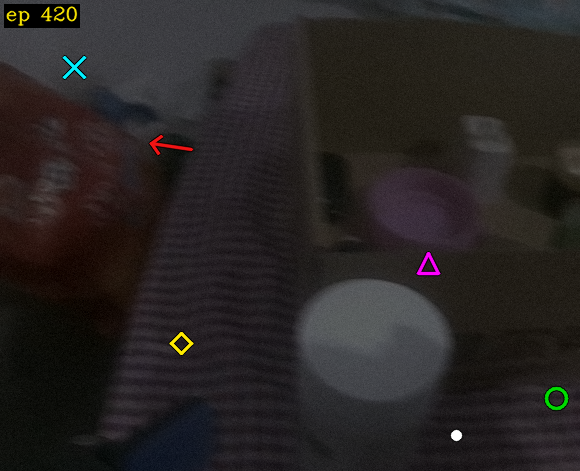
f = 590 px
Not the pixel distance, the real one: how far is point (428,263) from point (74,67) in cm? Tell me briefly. Roughly 108.9 cm in a straight line.
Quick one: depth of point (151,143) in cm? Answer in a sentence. I'd say 100.1 cm.
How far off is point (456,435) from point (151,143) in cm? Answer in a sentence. That's roughly 83.8 cm.
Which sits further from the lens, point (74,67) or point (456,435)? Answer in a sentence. Point (74,67), it's more distant.
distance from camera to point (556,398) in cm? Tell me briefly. Approximately 27.9 cm.
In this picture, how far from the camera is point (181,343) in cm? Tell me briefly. 30.5 cm, roughly.
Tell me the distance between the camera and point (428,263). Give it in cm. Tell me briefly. Roughly 20.8 cm.
